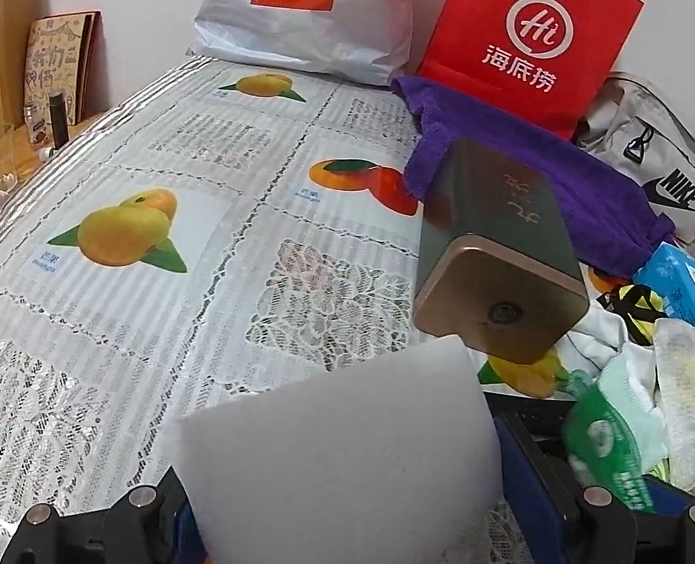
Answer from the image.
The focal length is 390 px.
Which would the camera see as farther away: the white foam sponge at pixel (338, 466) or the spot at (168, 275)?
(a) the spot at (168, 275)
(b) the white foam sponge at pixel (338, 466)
(a)

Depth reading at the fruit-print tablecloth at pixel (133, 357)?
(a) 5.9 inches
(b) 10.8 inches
(a)

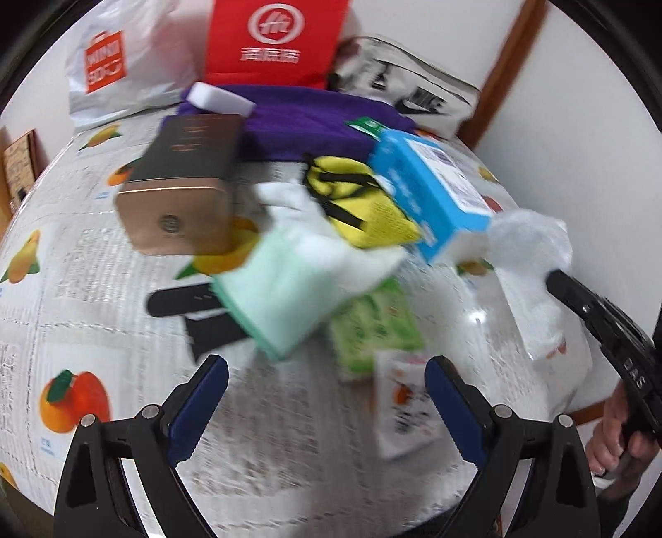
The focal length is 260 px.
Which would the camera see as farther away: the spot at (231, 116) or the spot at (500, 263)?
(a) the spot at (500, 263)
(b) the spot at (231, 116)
(b)

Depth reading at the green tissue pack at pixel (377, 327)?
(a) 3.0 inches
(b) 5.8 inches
(b)

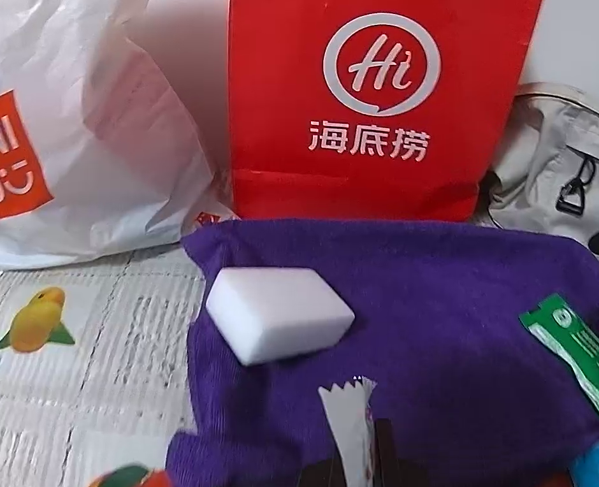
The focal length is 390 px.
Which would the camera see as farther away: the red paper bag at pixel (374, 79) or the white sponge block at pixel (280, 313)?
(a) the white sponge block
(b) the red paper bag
(b)

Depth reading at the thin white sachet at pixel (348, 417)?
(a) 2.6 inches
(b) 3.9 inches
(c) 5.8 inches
(b)

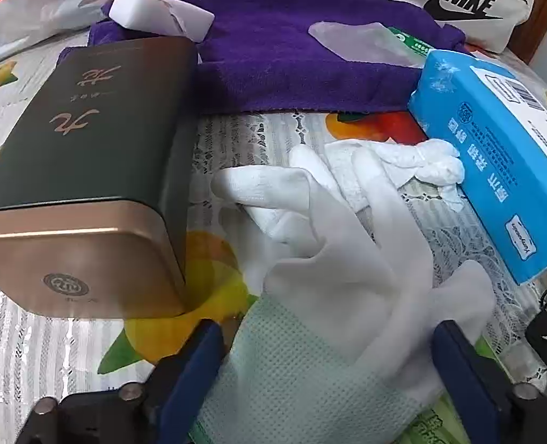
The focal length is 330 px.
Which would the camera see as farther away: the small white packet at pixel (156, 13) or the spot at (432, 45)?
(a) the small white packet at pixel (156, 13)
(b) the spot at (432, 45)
(b)

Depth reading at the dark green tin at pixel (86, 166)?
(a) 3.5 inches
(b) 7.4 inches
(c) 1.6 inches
(a)

